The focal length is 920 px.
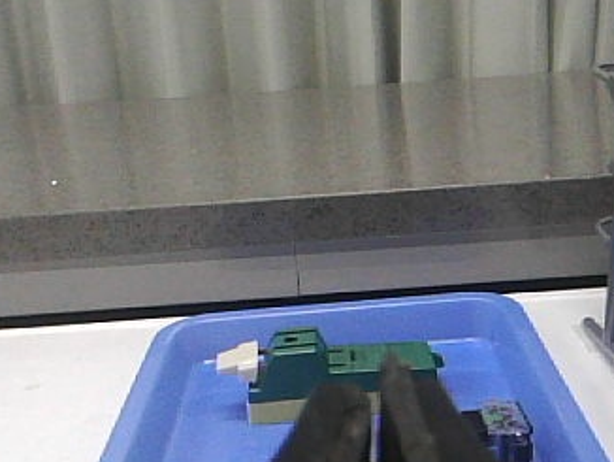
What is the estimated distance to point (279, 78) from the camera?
133.0 centimetres

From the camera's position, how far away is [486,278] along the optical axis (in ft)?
2.526

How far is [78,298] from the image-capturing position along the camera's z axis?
792mm

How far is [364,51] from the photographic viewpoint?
1315 mm

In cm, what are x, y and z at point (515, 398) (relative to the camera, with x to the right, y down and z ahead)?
(13.3, 10.8, 58.5)

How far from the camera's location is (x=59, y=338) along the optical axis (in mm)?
762

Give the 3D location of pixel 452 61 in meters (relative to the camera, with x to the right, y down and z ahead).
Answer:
(0.213, -0.248, 1.335)

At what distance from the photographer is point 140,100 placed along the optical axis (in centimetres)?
135.5

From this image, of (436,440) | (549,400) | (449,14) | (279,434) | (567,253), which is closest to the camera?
(436,440)

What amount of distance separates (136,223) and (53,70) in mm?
683

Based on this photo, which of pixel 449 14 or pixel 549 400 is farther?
pixel 449 14

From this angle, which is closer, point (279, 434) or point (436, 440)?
point (436, 440)

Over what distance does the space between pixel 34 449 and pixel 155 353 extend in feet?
0.319

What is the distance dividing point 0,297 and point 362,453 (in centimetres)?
73.7

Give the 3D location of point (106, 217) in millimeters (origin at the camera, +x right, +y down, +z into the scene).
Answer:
(-161, -11, 761)

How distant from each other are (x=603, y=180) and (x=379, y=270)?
19.8 cm

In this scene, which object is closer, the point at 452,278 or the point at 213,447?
the point at 213,447

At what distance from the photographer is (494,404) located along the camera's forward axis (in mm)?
521

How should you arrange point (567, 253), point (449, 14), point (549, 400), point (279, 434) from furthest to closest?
1. point (449, 14)
2. point (567, 253)
3. point (279, 434)
4. point (549, 400)

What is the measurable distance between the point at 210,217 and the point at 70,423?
208 mm

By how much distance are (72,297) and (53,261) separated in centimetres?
3.5

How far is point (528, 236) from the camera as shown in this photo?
753 millimetres

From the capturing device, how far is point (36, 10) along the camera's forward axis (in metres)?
1.361
